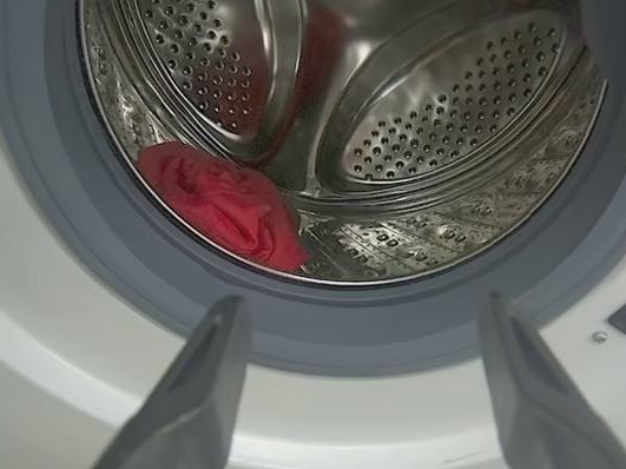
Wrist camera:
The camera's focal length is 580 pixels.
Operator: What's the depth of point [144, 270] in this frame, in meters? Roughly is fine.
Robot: about 0.35 m
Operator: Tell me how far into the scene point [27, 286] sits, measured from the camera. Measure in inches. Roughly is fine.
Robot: about 14 in
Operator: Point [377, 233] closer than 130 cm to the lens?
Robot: yes
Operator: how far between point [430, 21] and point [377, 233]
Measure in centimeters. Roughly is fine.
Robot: about 24 cm
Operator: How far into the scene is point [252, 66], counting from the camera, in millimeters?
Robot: about 666 mm
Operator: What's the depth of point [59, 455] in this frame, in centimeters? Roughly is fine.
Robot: about 42 cm
